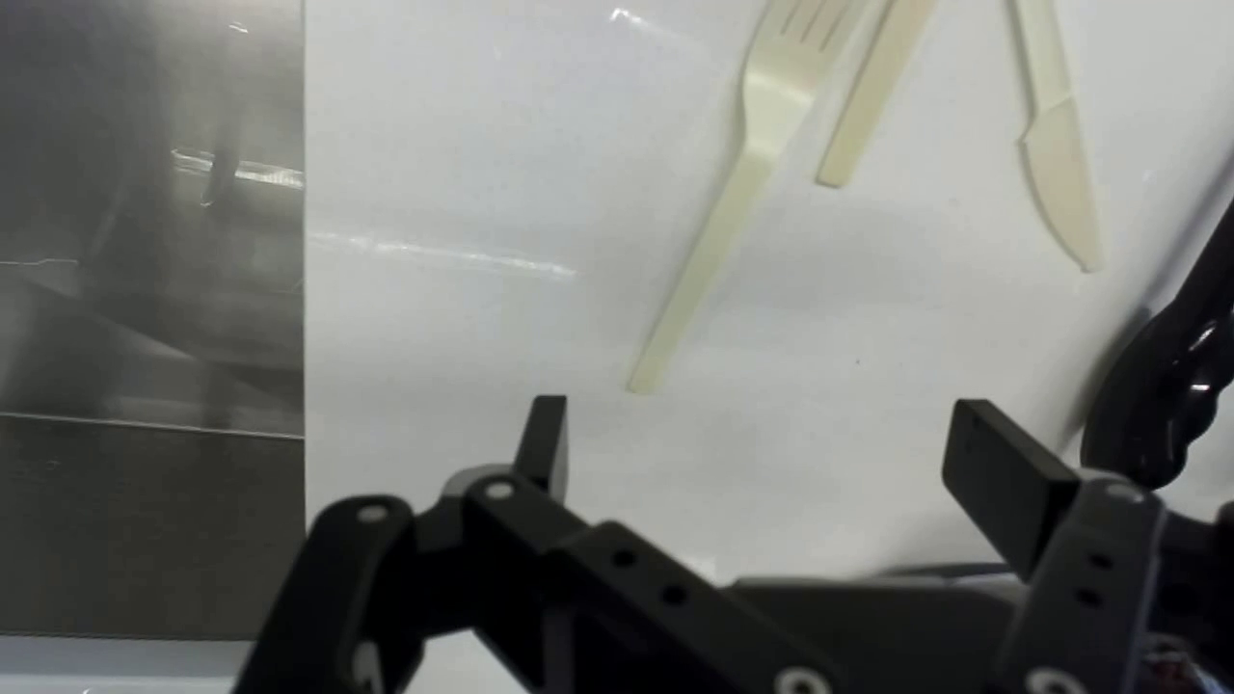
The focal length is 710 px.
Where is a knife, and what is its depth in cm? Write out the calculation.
Pixel: (1061, 173)
Endpoints: (1019, 143), (1079, 130)
Span in pixels = √((1079 - 1019)² + (143 - 130)²) = 61 px
Actual span ≈ 1.9 cm
Distance from the camera = focal length × actual span / span in pixels = 710 × 1.9 / 61 = 22.1 cm
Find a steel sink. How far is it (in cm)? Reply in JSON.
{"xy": [155, 539], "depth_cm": 33.4}
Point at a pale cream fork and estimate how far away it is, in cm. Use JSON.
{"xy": [720, 230], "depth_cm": 22.0}
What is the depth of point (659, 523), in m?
0.28
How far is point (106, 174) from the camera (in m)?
0.35
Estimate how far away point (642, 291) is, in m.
0.23
